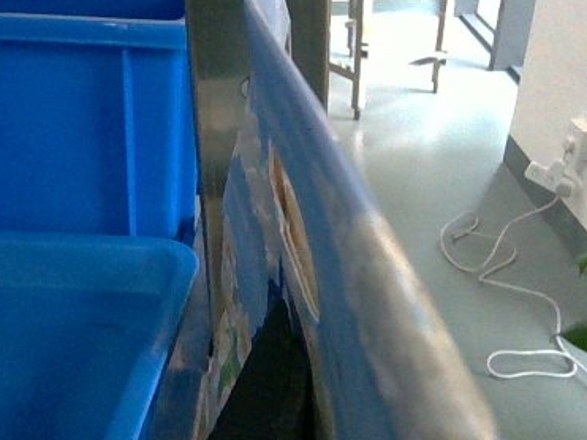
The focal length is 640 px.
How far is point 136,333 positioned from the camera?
1.212ft

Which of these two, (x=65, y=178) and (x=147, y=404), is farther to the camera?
(x=65, y=178)

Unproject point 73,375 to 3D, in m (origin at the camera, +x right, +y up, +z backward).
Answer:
(-0.118, -0.084, -0.340)

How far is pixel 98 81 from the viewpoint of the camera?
370 millimetres

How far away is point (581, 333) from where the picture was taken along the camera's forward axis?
3.092 feet

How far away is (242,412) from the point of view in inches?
2.87

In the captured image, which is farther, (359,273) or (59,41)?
(59,41)

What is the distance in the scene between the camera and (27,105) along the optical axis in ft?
1.238

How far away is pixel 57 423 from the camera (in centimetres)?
31.4

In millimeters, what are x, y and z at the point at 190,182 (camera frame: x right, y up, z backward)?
(-70, 25, -427)

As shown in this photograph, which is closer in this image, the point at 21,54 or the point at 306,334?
the point at 306,334

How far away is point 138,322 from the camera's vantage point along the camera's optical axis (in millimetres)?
377

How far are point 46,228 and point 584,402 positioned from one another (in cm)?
122.4

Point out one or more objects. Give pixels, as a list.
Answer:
- glossy blue printed bag (271, 144)

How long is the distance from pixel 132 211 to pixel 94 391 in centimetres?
12.2

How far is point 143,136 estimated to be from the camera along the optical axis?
388 mm

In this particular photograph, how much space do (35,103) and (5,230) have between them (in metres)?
0.095

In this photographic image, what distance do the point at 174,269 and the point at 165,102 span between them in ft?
0.338
